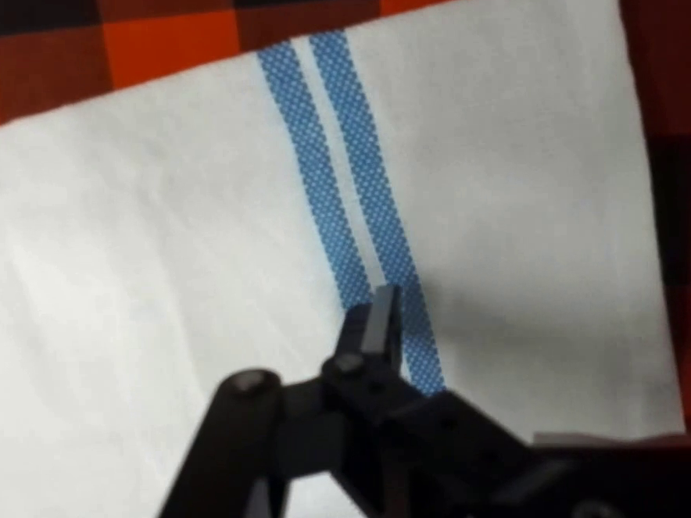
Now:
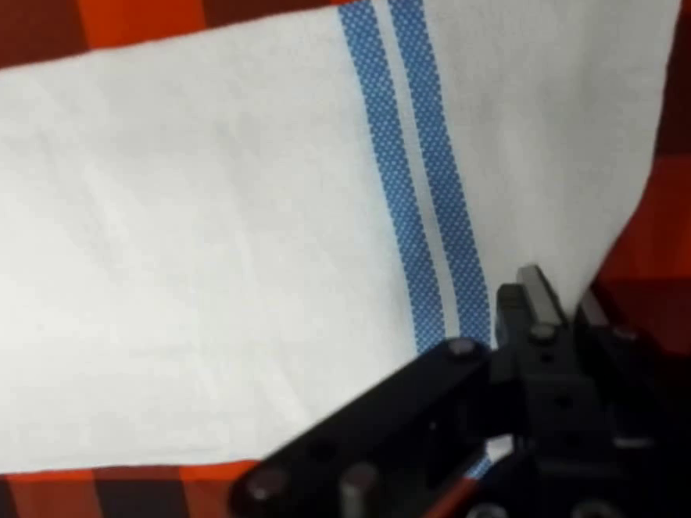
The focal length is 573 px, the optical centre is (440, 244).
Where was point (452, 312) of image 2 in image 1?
hidden
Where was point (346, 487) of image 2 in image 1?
on the gripper
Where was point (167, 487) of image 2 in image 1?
out of view
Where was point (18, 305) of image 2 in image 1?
[37, 408]
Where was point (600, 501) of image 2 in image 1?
on the gripper
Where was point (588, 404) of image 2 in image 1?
on the gripper
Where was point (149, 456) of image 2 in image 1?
out of view
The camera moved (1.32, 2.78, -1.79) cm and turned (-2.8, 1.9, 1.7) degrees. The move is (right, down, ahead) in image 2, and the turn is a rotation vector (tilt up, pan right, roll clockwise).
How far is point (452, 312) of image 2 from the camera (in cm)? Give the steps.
Match in image 1: hidden, so can't triangulate
Depth ≈ 19.2 cm
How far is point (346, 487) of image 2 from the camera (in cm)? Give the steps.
Match in image 1: it moves with the camera, so can't triangulate
Depth ≈ 8.6 cm
